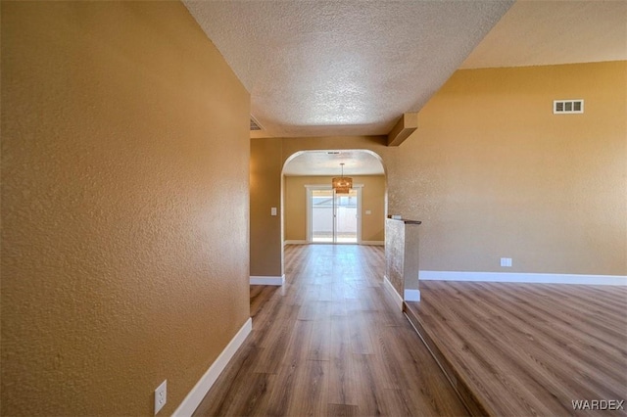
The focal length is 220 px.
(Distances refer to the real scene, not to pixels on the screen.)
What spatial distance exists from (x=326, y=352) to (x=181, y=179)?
1.74 meters

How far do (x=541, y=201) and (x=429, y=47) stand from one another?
3.25m

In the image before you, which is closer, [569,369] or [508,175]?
[569,369]

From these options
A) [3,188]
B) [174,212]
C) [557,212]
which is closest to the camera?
[3,188]

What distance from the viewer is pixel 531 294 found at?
9.41 feet

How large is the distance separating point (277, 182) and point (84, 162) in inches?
115

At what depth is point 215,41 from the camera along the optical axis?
1499 mm

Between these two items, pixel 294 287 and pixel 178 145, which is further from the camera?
pixel 294 287

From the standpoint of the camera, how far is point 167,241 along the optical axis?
3.70 ft

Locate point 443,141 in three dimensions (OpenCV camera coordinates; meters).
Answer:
(1.99, -1.03, 3.43)

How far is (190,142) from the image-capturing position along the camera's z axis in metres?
1.31

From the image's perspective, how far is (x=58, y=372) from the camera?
688 mm

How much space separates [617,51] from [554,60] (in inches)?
27.1

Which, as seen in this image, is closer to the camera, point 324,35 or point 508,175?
point 324,35

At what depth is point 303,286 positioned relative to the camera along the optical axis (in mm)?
3547

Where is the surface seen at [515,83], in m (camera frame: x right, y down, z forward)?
(2.99, -1.85, 3.31)

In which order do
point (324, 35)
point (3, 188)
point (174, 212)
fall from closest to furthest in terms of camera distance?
point (3, 188) < point (174, 212) < point (324, 35)

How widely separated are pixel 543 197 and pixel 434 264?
6.07ft

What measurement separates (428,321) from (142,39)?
2.89m

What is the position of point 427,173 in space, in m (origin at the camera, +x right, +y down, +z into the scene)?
(1.76, -0.54, 3.45)

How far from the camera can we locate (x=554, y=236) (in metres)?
3.29

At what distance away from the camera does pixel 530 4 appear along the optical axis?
7.39 feet

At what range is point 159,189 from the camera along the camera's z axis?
1.08 meters
